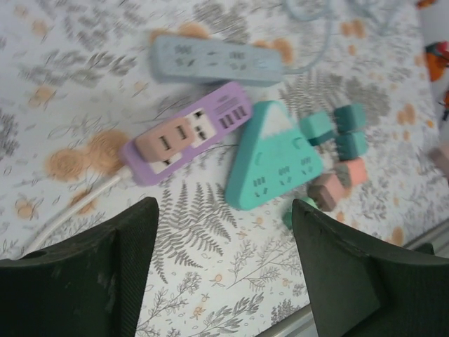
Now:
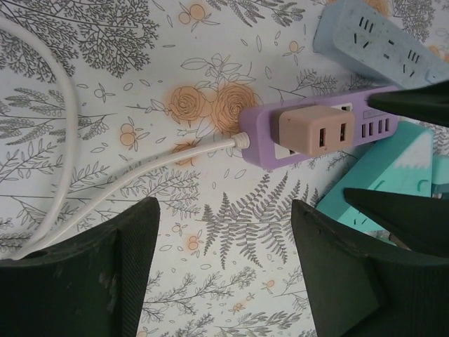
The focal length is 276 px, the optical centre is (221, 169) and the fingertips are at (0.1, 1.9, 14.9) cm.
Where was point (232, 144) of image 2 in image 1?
[118, 179]
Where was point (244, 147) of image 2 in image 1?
[129, 176]
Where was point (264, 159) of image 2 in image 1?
[146, 179]
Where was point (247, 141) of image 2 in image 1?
[128, 171]
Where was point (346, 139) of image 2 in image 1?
[187, 137]
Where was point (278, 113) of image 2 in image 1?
[135, 140]
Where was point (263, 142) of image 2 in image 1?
[138, 166]
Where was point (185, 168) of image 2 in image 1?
[89, 213]
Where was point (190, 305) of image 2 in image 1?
[150, 328]
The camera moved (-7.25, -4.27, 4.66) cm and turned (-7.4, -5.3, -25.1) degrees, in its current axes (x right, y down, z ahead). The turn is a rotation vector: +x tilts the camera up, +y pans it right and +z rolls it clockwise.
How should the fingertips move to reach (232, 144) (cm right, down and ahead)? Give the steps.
Same point in image 1: (118, 179)
Lens distortion: small
Corrected for the turn = (118, 179) rotated by (7.4, 5.3, 25.1) degrees = (157, 106)
Parallax in x = 157 − 232 = -75 px
Pixels from centre = 157 − 221 = -64 px
Depth = (focal length × move right − pixels from centre × move ahead) / parallax = (276 × (-7.25) − (-64) × 4.66) / (-75) = (-2001 − (-298.24)) / (-75) = -1702.76 / (-75) = 22.7 cm
Right of the camera = (x − centre x) × depth / focal length = (232 − 221) × 22.7 / 276 = 0.9 cm
Down from the camera = (y − centre y) × depth / focal length = (144 − 169) × 22.7 / 276 = -2.1 cm
Offset = (right, down, depth) − fingertips = (0.9, -2.1, 22.7) − (0.1, 1.9, 14.9) = (0.8, -4.0, 7.8) cm
Between the fingers? no
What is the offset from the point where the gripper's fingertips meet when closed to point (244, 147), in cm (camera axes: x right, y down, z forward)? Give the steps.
Same point in image 1: (129, 176)
Lens distortion: small
Corrected for the turn = (129, 176) rotated by (7.4, 5.3, 25.1) degrees = (168, 108)
Parallax in x = 168 − 244 = -76 px
Pixels from centre = 168 − 221 = -53 px
Depth = (focal length × move right − pixels from centre × move ahead) / parallax = (276 × (-7.25) − (-53) × 4.66) / (-76) = (-2001 − (-246.98)) / (-76) = -1754.02 / (-76) = 23.1 cm
Right of the camera = (x − centre x) × depth / focal length = (244 − 221) × 23.1 / 276 = 1.9 cm
Down from the camera = (y − centre y) × depth / focal length = (147 − 169) × 23.1 / 276 = -1.8 cm
Offset = (right, down, depth) − fingertips = (1.9, -1.8, 23.1) − (0.1, 1.9, 14.9) = (1.8, -3.7, 8.2) cm
Between the fingers? no
